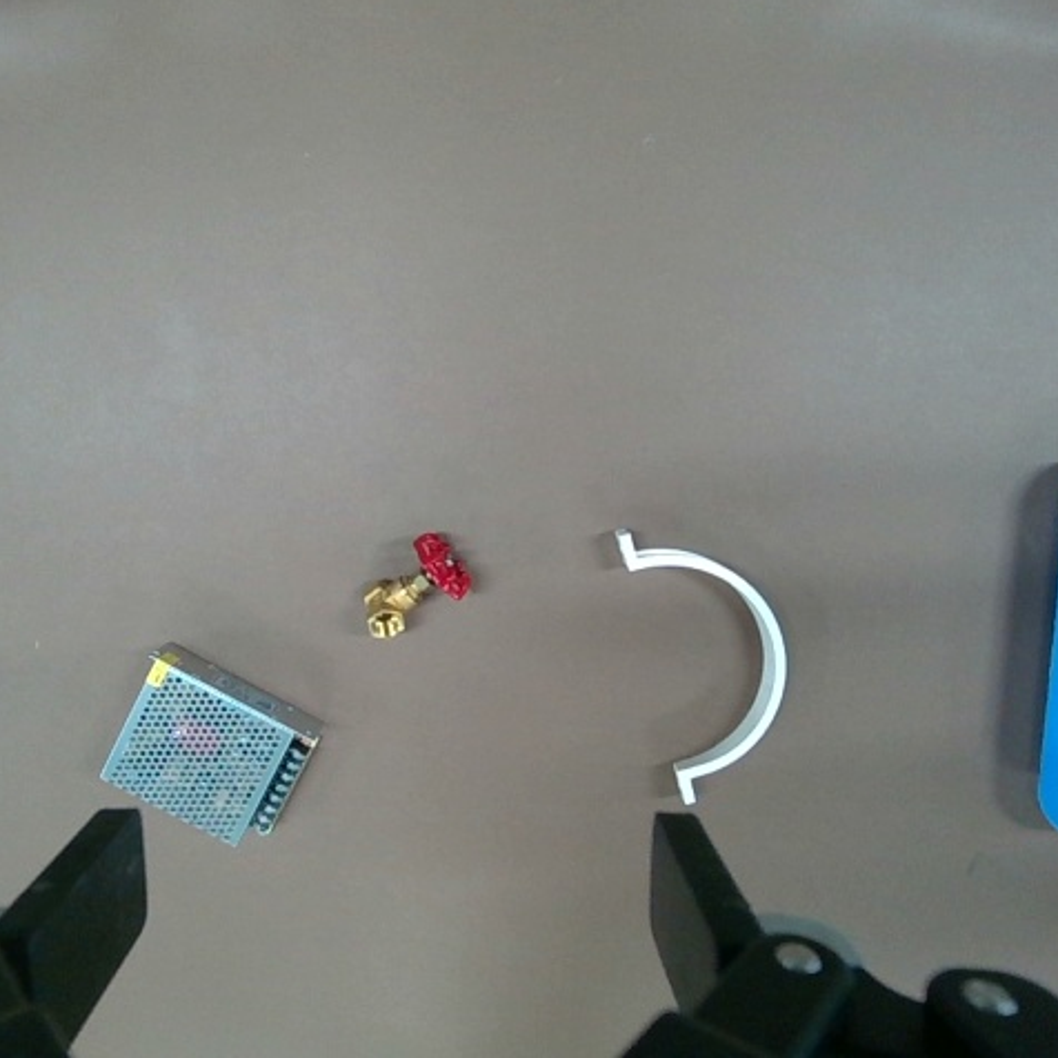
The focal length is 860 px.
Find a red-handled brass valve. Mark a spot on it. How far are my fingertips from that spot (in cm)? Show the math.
Where the fingertips would meet: at (397, 859), depth: about 16.4 cm
Red-handled brass valve: at (392, 601), depth: about 58.8 cm
Forward = object depth - fingertip depth = 58.8 - 16.4 = 42.4 cm
Right of the fingertips: about -3.0 cm
Down from the fingertips: about -1.7 cm
Straight-line distance = sqrt(forward^2 + right^2 + down^2) = sqrt(42.4^2 + (-3.0)^2 + (-1.7)^2) = 42.5 cm
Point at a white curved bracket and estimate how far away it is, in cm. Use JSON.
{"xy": [759, 719], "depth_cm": 59.5}
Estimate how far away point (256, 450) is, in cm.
60.9
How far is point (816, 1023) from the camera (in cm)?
9.3
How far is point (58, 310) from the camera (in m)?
0.603
